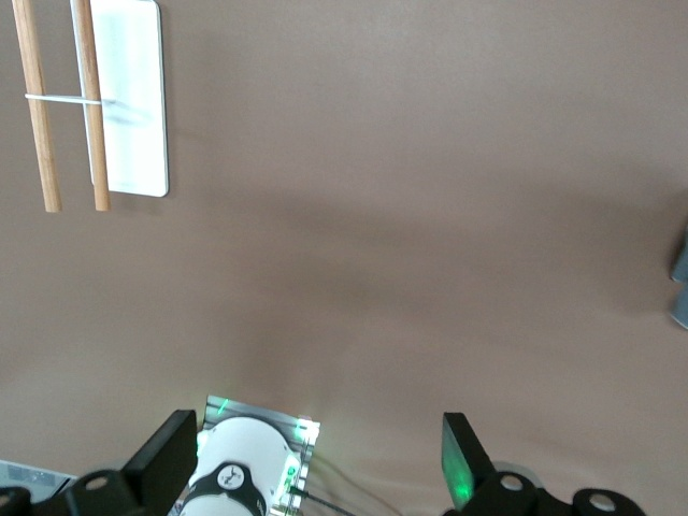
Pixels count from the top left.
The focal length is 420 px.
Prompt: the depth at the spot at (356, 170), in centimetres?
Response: 54.7cm

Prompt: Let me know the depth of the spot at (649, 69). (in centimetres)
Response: 47.8cm

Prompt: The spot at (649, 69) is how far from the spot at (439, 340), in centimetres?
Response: 42.7cm

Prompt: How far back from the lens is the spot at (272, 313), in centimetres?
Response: 63.2cm

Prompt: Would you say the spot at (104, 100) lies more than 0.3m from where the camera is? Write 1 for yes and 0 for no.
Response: 1

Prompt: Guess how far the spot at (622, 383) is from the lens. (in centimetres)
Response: 62.6cm

